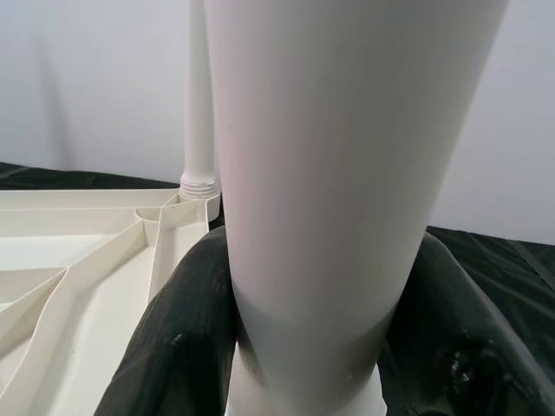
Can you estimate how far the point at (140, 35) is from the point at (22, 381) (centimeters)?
43.4 cm
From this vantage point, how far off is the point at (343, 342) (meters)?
0.063 m
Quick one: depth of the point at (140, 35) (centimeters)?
47.8 cm
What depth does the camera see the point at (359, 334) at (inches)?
2.5 in
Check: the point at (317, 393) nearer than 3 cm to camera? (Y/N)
N
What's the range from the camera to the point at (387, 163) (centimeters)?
5.7 cm
